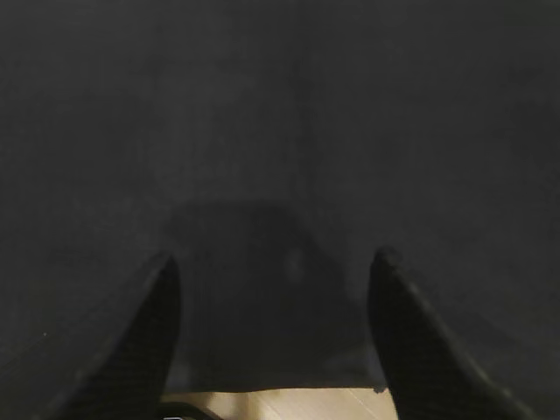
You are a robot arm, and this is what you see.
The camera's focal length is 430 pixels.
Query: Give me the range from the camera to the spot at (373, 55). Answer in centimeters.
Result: 31.7cm
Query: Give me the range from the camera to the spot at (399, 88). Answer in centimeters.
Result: 30.8cm
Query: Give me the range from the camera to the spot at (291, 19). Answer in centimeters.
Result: 32.8cm
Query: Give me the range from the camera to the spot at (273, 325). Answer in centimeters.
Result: 24.8cm
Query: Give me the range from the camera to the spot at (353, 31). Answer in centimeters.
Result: 32.4cm
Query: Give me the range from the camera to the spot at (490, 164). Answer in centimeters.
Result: 28.8cm
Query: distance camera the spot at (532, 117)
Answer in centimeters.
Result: 30.1cm
